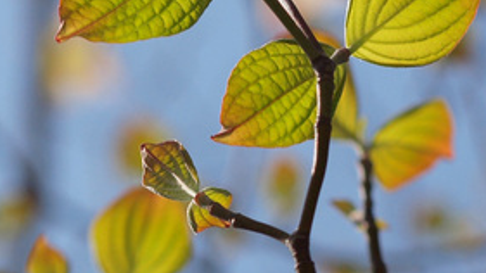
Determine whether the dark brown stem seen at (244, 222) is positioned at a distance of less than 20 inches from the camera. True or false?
true
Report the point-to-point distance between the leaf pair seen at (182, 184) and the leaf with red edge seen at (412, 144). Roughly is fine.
about 4 inches
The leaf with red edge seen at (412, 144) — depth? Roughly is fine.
about 16 inches
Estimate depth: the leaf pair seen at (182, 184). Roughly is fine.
about 13 inches
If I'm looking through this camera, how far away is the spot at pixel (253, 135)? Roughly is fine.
about 13 inches
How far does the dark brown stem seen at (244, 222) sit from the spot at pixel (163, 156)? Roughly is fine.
about 1 inch
